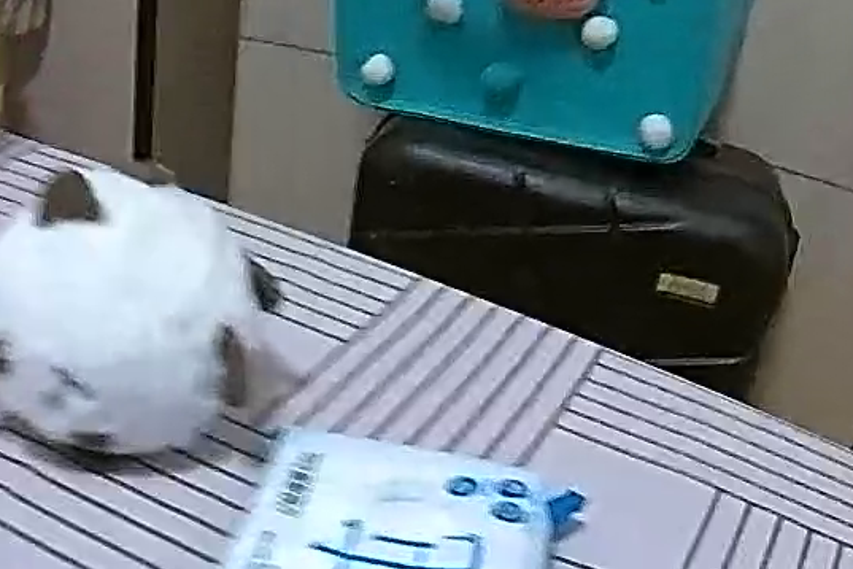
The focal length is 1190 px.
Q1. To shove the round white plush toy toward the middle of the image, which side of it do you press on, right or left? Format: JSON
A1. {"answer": "left"}

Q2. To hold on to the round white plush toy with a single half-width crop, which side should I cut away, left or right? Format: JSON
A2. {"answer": "right"}

